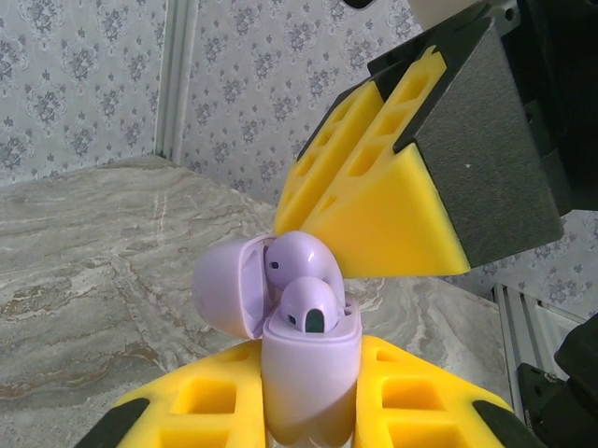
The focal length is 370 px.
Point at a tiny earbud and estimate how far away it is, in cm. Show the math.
Location: (295, 256)
Endpoints: (266, 254), (341, 274)
Size in the image = √((341 - 266)² + (274 - 254)²) = 78 px
Actual size ≈ 1.7 cm
Distance = focal length · actual size / size in the image = 370 · 1.7 / 78 = 8.1 cm
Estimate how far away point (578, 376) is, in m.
0.31
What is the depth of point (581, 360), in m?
0.31
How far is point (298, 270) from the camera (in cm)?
7.3
